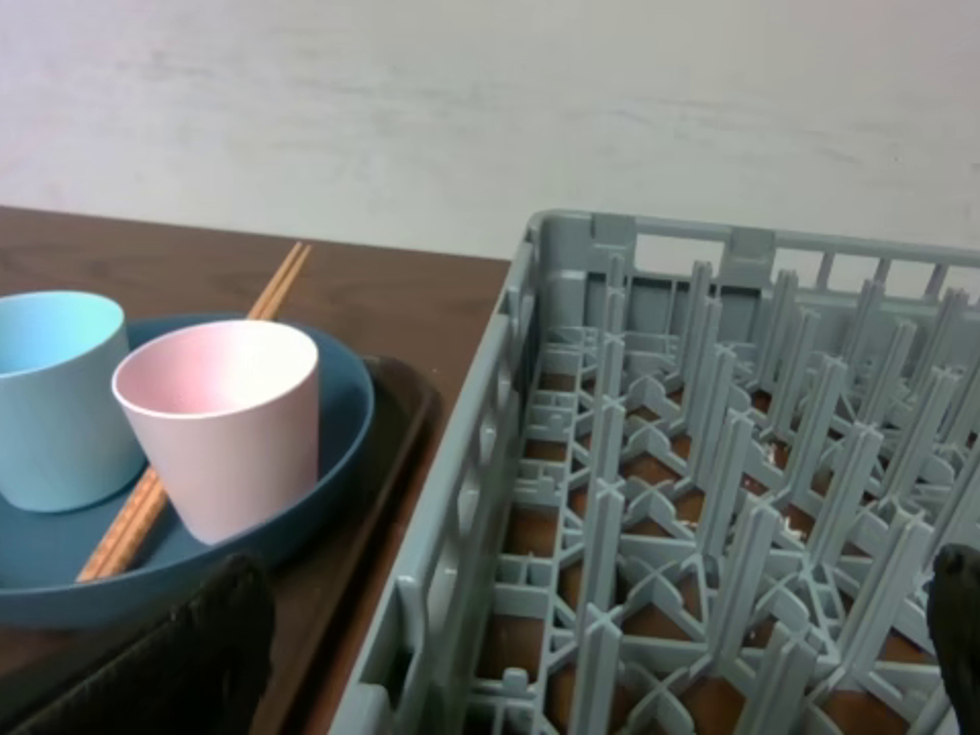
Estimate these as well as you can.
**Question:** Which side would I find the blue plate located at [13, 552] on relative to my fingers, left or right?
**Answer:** Left

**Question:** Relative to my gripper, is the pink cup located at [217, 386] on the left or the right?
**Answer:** Left

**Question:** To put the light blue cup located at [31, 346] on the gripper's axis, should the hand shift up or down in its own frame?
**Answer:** Down

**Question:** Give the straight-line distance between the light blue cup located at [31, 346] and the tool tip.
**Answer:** Approximately 342mm

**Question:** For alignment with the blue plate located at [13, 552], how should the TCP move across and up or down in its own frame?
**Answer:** 250mm to the left, 122mm down

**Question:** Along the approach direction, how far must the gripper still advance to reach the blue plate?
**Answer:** Approximately 152mm

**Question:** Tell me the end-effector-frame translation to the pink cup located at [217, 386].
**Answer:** 172mm to the left, 65mm down, 201mm forward

